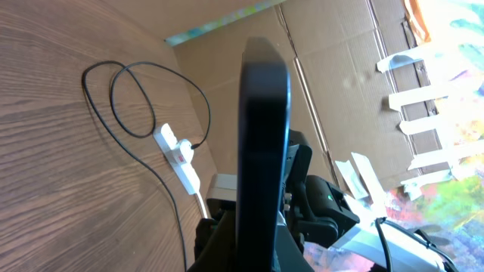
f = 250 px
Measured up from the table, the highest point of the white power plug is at 5.7 centimeters.
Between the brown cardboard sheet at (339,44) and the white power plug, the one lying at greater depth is the brown cardboard sheet.
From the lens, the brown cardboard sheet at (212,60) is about 99.2 centimeters away.
